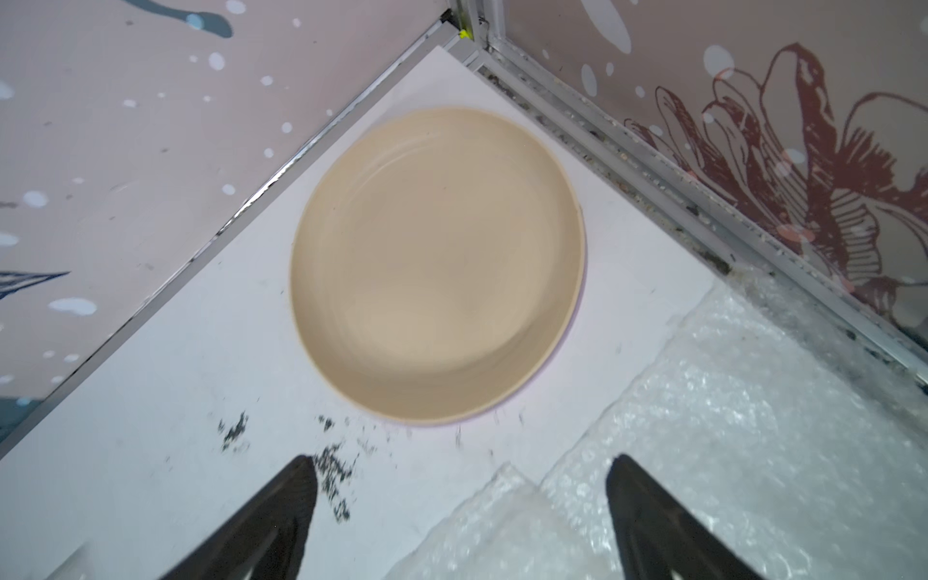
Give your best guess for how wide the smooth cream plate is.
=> about 19.4 cm
